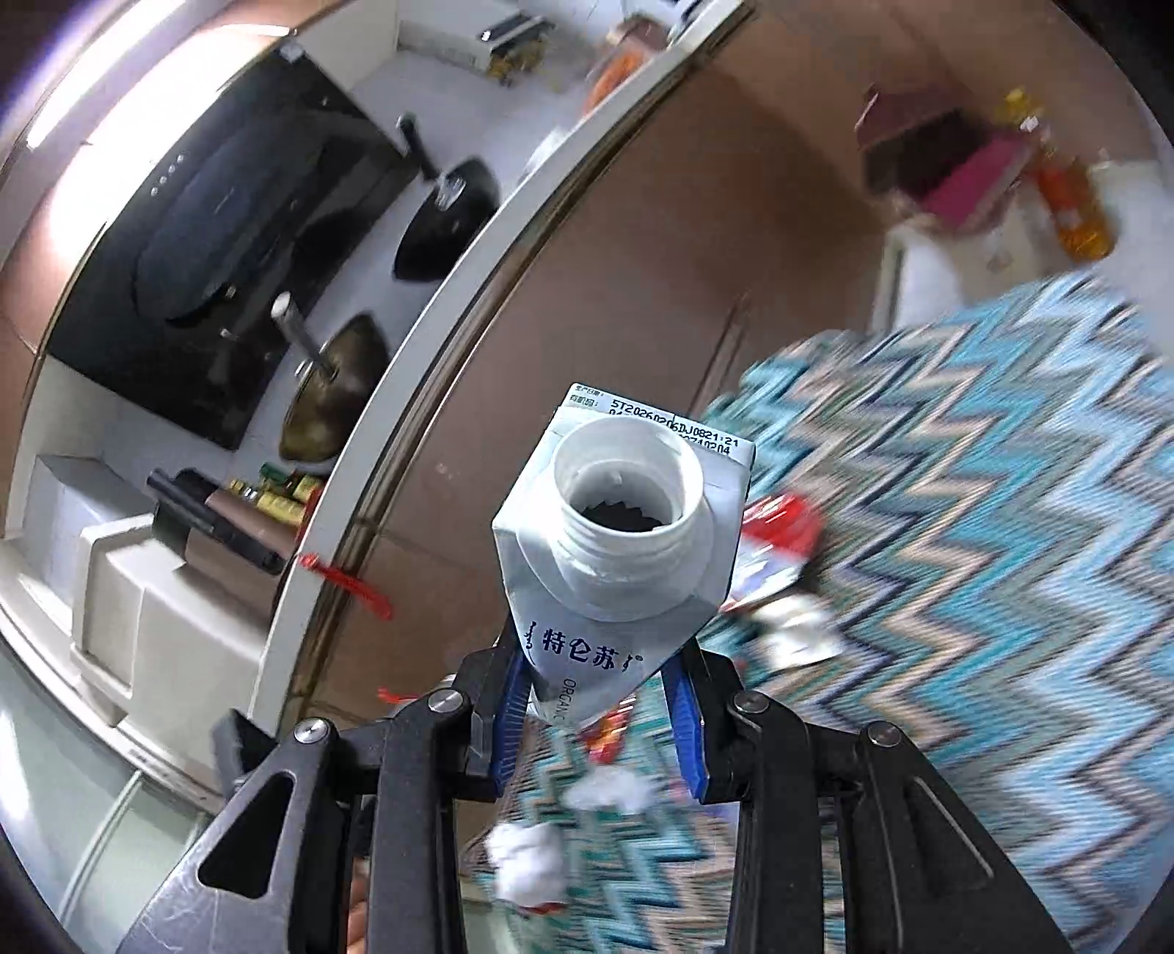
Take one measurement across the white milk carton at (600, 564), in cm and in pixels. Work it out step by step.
Real span ≈ 4.3 cm
Edge pixels: (491, 527), (719, 605)
Apparent span = sqrt((719 - 491)^2 + (605 - 527)^2) = 241 px
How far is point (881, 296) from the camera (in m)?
0.849
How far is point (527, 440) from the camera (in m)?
0.563
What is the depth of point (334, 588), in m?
0.479
